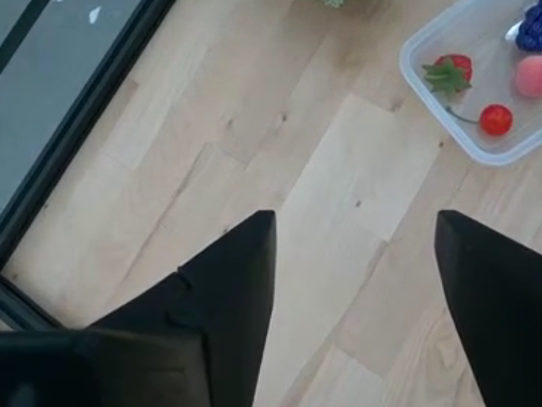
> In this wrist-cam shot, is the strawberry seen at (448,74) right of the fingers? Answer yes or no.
yes
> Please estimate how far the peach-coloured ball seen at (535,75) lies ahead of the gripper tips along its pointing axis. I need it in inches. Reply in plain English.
Ignoring sideways offset, the peach-coloured ball seen at (535,75) is ahead of the fingertips along the gripper's axis by 10.5 in.
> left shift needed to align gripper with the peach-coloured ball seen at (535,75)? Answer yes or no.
no
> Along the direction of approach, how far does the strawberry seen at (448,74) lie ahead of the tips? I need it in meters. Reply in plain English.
Depth-wise, along the approach, the strawberry seen at (448,74) lies in front of the fingers by 0.282 m.
